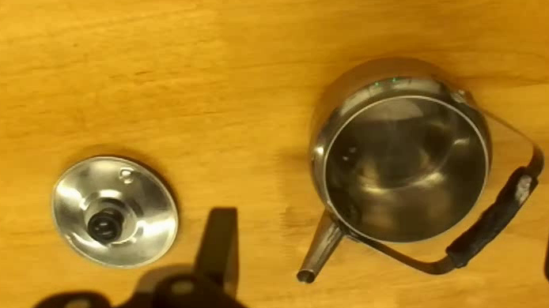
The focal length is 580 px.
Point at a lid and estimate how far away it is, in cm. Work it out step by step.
Position in the image: (114, 204)
Edge pixels: (53, 212), (177, 212)
Size in pixels = 177 - 53 = 124 px
Physical size: about 9.2 cm
Depth = focal length * physical size / size in pixels = 580 * 9.2 / 124 = 43.0 cm
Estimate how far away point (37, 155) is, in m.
0.43
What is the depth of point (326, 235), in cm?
37.9
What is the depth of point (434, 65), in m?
0.38
